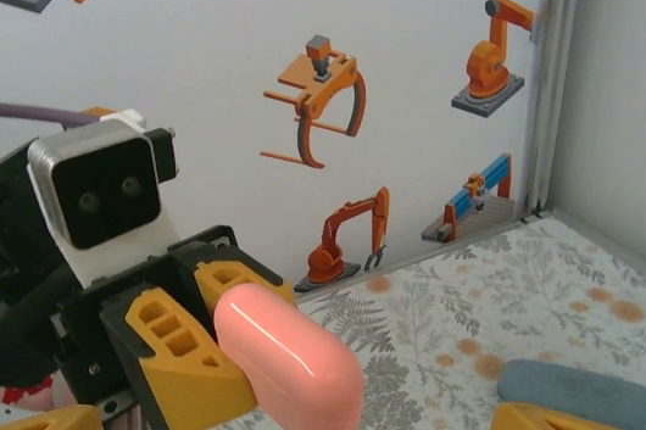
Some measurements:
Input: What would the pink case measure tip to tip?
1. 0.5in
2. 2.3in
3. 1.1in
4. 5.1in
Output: 2. 2.3in
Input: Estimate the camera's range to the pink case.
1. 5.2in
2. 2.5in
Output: 1. 5.2in
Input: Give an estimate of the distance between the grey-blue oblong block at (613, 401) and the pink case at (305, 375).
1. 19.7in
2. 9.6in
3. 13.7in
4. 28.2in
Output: 1. 19.7in
